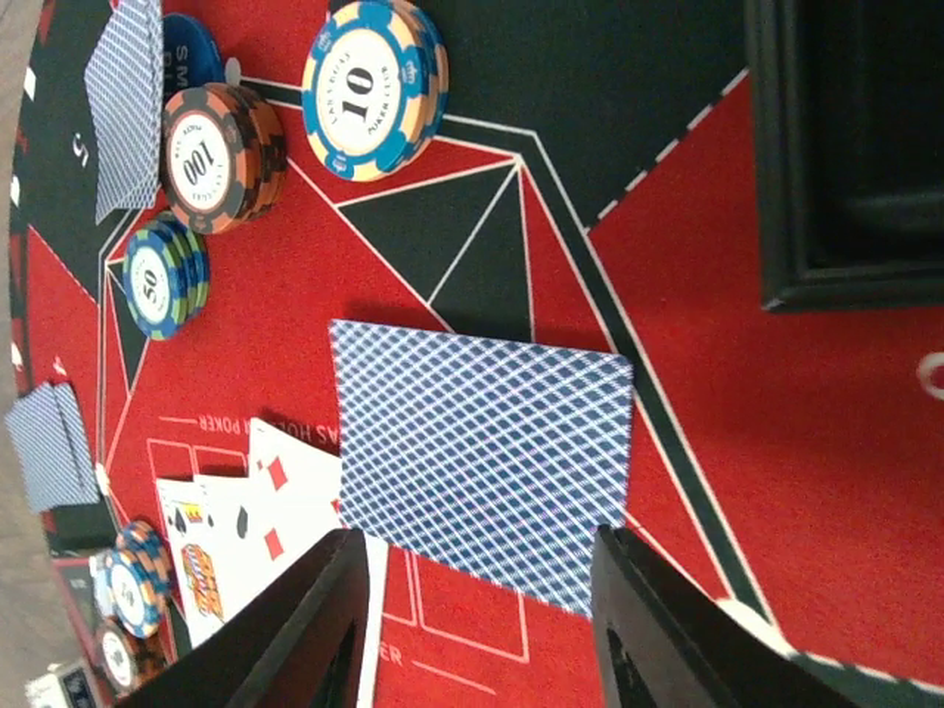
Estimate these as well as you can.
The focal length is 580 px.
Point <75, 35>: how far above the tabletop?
~0 millimetres

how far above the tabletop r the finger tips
~41 millimetres

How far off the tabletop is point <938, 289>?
~32 millimetres

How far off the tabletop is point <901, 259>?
~32 millimetres

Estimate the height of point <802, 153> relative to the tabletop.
~32 millimetres

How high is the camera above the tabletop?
~113 millimetres

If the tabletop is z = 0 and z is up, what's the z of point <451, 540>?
~0 millimetres

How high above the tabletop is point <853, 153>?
~27 millimetres

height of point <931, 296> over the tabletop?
~30 millimetres

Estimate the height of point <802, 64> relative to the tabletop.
~31 millimetres

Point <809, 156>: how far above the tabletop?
~32 millimetres

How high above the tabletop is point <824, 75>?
~27 millimetres

